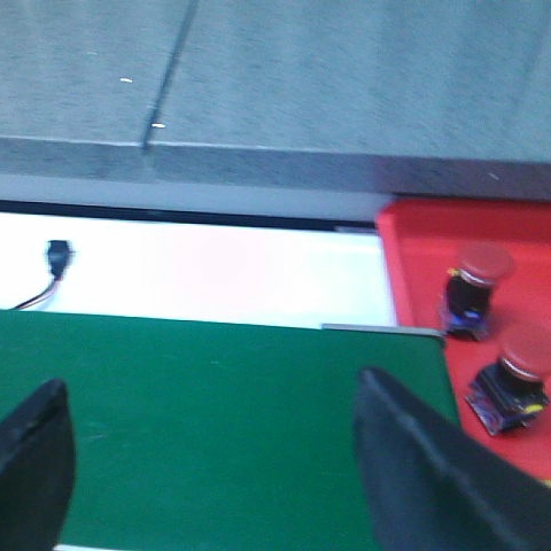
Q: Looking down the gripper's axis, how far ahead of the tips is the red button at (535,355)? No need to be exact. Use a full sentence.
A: Only counting the approach direction, the red button at (535,355) is forward of the fingertip plane by 8 in.
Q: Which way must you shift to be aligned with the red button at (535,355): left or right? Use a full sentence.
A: From the hand's current position, the red button at (535,355) is to the right.
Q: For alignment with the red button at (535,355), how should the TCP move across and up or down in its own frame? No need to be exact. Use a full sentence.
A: The sideways and vertical offset from the gripper's axis to the red button at (535,355) is 8 in to the right and 4 in down.
